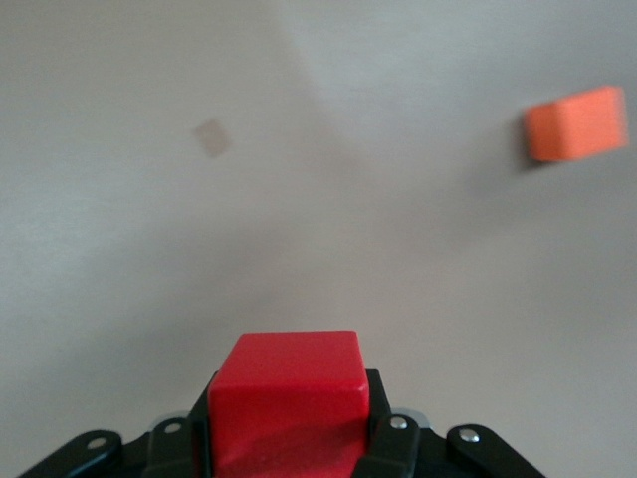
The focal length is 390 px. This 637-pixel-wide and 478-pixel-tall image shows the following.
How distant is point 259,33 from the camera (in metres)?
0.319

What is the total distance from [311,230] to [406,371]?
0.183m

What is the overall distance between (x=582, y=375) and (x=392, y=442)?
16.88 inches

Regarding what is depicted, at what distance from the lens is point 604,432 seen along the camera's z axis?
1.458 ft

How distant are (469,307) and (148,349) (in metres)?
0.322

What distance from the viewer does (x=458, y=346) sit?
40.3cm

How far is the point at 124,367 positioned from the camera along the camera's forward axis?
1.237 feet

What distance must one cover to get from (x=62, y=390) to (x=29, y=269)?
126 millimetres

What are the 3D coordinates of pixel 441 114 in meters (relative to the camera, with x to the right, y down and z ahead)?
(0.108, -0.117, 0.346)

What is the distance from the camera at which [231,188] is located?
34.6cm

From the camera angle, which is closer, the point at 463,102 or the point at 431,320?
the point at 463,102

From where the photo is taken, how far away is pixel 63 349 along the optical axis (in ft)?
1.206

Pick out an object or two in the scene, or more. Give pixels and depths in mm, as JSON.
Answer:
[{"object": "red block", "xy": [290, 393], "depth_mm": 121}]

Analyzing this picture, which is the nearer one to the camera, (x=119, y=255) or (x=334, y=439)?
(x=334, y=439)

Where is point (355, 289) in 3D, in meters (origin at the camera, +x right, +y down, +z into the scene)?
(0.033, 0.045, 0.378)

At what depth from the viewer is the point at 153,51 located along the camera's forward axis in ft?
1.035

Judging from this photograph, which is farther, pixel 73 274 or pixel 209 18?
pixel 73 274

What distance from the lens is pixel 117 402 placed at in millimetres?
385
